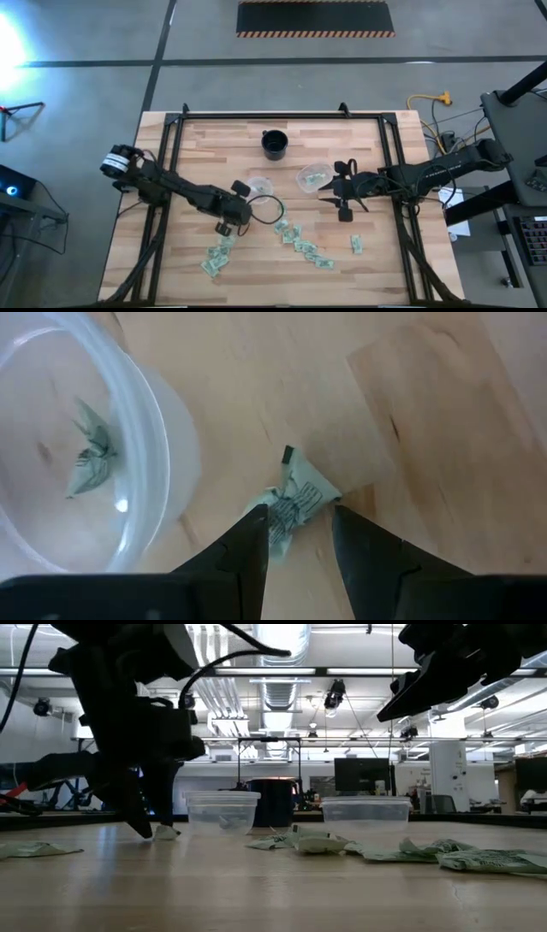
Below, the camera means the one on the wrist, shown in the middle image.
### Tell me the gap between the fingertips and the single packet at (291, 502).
0.7 cm.

